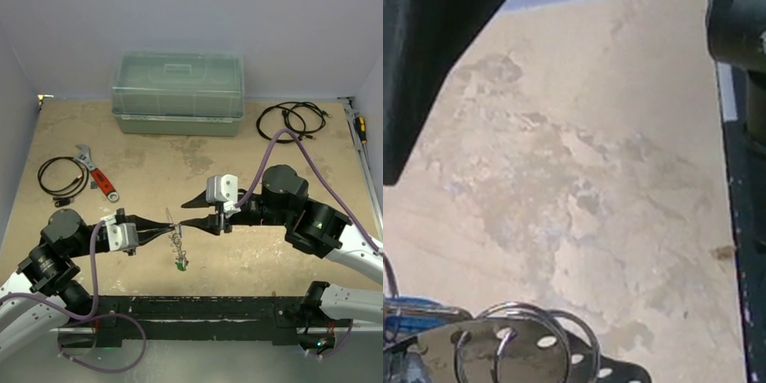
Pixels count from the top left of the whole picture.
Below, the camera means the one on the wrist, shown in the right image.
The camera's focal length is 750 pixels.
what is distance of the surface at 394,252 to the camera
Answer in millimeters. It's 553 millimeters away.
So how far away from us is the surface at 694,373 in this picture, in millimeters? About 448 millimeters from the camera.
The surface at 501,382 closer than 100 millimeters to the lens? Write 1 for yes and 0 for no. 0
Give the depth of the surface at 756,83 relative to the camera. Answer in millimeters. Around 494 millimeters.
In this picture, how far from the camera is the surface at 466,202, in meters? Close to 0.580 meters.
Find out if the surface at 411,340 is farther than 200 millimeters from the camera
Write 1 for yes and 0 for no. 0
